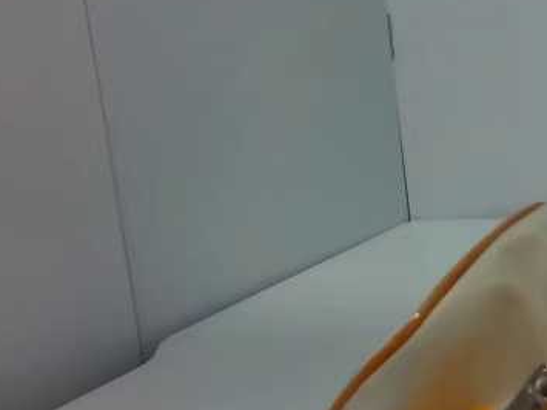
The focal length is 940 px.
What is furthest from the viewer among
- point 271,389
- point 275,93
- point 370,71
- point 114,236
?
point 370,71

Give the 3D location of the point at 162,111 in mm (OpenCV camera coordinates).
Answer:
(-82, -69, 697)

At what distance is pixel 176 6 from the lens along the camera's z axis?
71.1cm

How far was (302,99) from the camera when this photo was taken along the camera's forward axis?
0.848 m

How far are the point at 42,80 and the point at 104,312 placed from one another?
0.529ft

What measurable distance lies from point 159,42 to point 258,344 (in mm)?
233

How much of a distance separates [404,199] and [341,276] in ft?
0.740

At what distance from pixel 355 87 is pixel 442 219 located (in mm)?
178

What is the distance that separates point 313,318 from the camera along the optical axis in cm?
69.3

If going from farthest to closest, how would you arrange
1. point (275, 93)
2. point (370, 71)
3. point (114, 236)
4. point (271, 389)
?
point (370, 71)
point (275, 93)
point (114, 236)
point (271, 389)

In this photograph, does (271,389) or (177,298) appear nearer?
(271,389)

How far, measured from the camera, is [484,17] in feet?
3.053

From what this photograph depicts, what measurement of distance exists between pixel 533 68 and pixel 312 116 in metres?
0.233

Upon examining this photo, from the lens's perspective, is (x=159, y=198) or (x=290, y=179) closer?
(x=159, y=198)

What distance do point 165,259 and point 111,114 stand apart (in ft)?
0.382

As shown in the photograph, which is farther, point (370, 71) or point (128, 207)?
point (370, 71)

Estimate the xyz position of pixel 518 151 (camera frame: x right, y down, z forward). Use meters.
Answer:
(0.247, -0.054, 0.941)

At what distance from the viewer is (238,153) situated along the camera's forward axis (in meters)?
0.771

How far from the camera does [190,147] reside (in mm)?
722

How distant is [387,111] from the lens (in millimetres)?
978

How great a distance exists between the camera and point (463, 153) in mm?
970

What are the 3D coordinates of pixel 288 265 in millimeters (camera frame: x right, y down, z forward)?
(14, 54, 825)

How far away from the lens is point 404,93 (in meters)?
0.988
